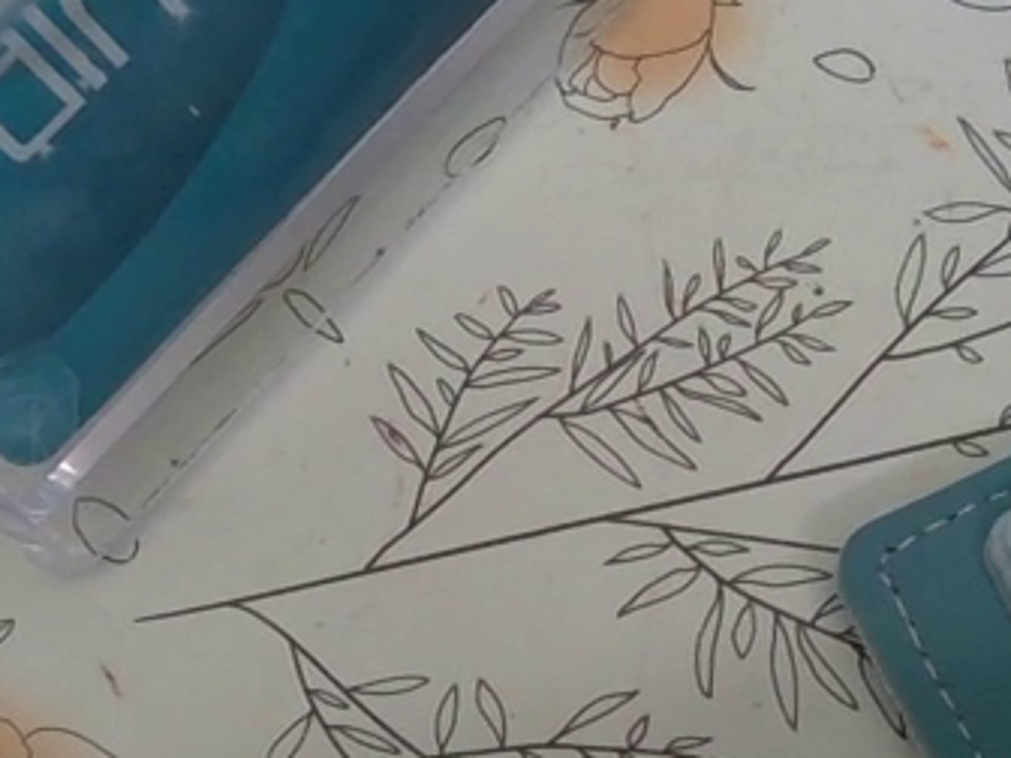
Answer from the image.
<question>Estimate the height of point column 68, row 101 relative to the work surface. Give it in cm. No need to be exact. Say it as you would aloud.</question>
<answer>Three centimetres</answer>
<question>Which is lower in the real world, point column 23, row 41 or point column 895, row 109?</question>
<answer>Point column 895, row 109</answer>
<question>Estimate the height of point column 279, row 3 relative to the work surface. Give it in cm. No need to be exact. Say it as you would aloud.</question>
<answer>Two centimetres</answer>
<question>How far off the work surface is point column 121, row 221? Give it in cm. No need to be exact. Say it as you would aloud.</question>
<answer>Two centimetres</answer>
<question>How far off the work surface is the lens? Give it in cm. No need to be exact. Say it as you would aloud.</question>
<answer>Eleven centimetres</answer>
